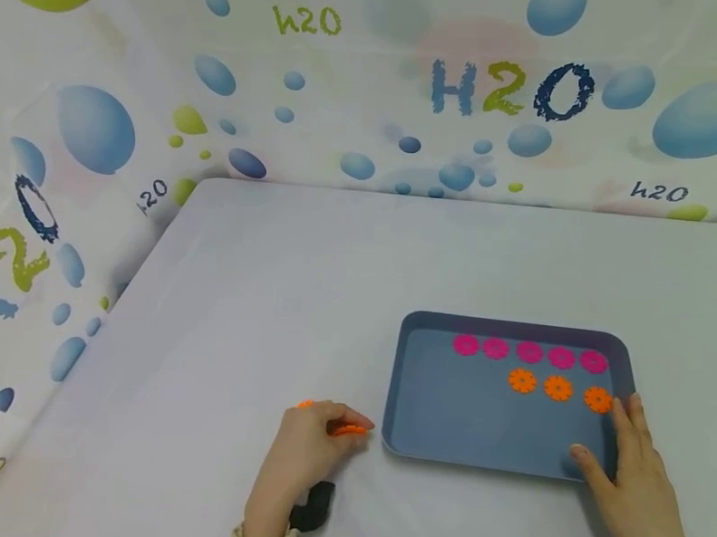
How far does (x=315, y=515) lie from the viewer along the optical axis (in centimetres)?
41.7

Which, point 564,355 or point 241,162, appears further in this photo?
point 241,162

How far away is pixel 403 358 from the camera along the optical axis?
0.54 m

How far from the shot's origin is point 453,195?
0.71 meters

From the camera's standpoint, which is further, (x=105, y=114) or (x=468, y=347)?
(x=105, y=114)

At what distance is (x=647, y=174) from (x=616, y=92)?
0.571 feet

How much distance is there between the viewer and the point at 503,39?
0.47 meters

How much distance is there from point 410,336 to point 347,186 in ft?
1.07

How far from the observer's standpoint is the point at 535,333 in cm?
53.3

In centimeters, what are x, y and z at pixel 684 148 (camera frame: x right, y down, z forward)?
(44.4, -18.1, 54.6)

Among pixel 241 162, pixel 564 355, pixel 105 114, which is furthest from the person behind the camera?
pixel 241 162

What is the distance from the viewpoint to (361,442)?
0.46 m

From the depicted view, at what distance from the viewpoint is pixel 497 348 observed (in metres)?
0.54

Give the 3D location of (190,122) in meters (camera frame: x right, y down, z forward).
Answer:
(-0.260, -0.254, 0.705)

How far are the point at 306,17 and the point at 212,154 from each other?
34.2 cm

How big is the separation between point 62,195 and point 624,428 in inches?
27.27

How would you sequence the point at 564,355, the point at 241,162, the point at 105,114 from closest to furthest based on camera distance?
1. the point at 564,355
2. the point at 105,114
3. the point at 241,162

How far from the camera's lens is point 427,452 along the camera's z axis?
468 millimetres

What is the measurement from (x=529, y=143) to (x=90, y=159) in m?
0.59

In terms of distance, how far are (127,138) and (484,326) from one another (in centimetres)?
57.6

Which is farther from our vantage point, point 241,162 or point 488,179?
point 241,162

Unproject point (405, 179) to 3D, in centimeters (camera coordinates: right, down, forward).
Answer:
(7.9, -16.3, 70.7)

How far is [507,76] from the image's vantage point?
512mm
